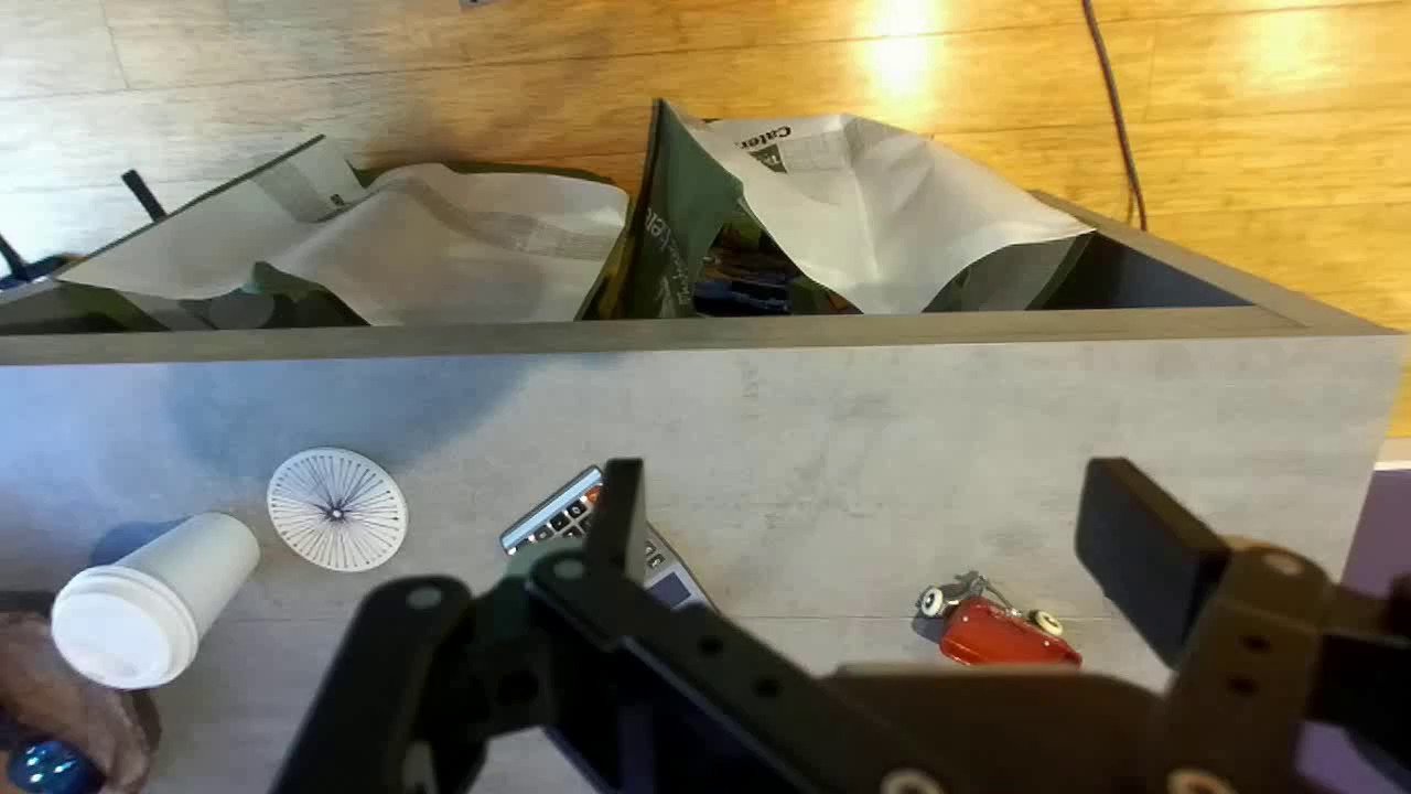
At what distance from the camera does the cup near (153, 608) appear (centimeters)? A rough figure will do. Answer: 50 centimeters.
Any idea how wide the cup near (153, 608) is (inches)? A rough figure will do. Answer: 3 inches.
